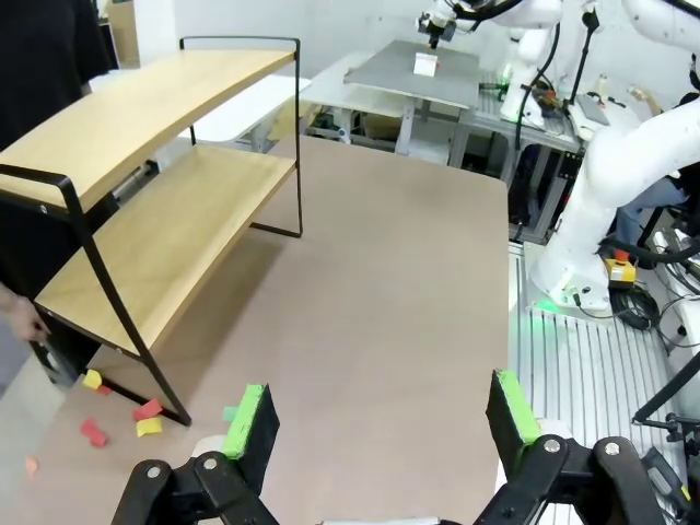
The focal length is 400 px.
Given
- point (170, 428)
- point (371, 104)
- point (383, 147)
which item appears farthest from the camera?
point (383, 147)

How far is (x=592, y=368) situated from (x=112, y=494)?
2.908 feet

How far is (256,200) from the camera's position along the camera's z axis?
0.531 metres

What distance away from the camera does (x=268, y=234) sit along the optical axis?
0.733 m

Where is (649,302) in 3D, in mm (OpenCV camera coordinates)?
(776, 89, 842)

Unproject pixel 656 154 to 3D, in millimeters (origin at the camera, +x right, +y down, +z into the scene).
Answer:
(544, -205, 546)

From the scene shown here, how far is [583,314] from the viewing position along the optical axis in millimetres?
826

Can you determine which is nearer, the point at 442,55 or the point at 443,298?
the point at 443,298

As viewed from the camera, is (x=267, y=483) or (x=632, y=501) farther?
(x=267, y=483)

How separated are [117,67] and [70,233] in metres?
1.649

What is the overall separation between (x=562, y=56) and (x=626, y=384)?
3062 millimetres

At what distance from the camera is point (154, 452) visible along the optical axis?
0.420 m

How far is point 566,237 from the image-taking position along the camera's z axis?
789mm

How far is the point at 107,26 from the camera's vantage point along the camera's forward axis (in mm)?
1509

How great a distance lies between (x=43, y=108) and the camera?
1.497ft

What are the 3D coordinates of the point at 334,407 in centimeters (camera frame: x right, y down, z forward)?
(-2.7, 18.1, 49.8)

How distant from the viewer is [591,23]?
1615 millimetres

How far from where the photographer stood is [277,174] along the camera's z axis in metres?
0.584

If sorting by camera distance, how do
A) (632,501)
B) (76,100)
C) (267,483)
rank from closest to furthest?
(632,501) < (267,483) < (76,100)

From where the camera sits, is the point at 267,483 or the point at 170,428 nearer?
the point at 267,483

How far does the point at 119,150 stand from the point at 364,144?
2660 mm

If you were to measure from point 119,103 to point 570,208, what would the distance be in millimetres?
841

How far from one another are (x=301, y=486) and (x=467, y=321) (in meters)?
0.362
